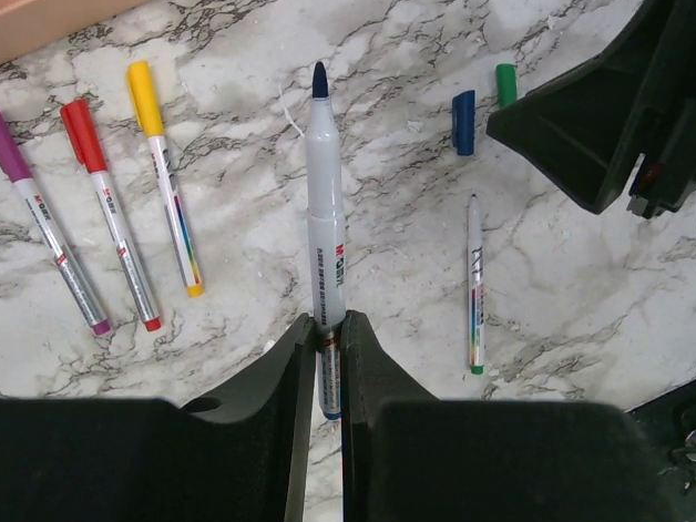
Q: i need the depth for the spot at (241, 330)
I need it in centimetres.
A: roughly 28.9 cm
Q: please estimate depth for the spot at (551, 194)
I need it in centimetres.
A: roughly 31.6 cm
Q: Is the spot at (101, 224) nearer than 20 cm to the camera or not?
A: no
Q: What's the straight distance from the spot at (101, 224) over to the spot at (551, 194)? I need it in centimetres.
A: roughly 30.5 cm
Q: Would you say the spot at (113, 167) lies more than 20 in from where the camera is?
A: no
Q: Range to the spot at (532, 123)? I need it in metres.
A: roughly 0.211 m
